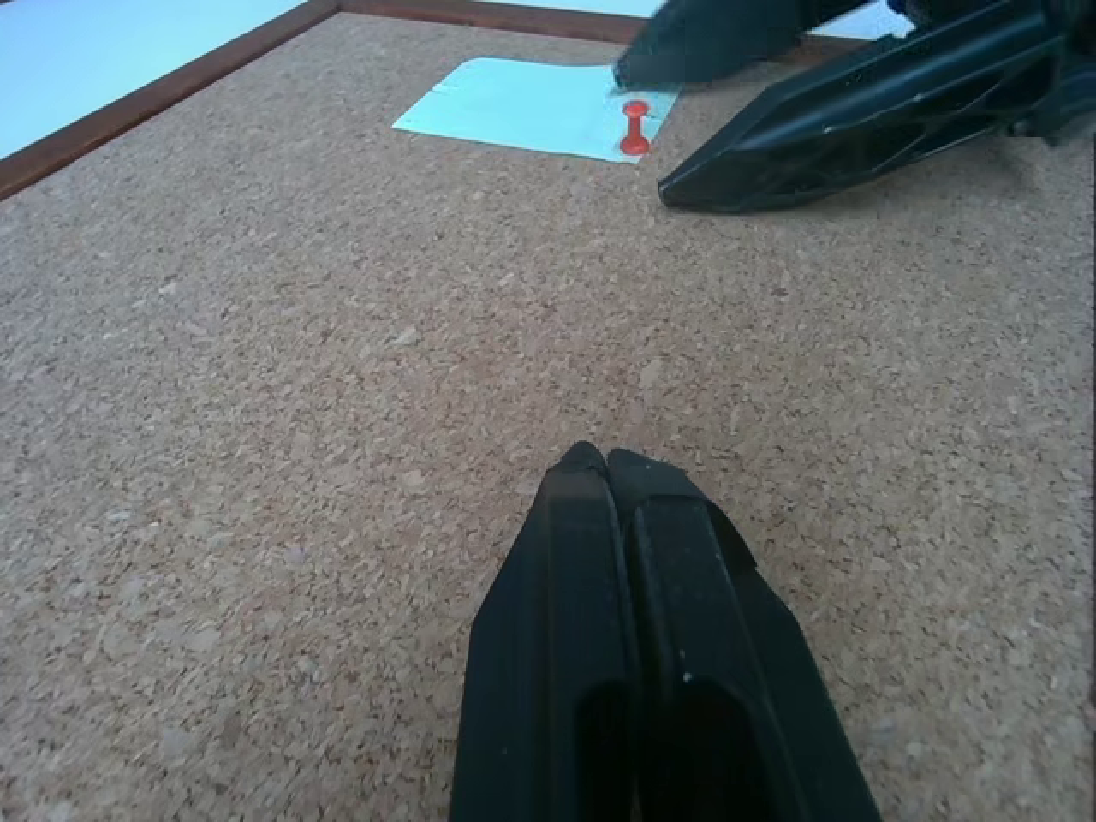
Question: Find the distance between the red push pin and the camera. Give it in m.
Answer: roughly 0.179 meters

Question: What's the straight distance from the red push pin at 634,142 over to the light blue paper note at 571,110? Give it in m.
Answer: roughly 0.028 meters

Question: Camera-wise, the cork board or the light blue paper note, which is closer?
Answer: the cork board

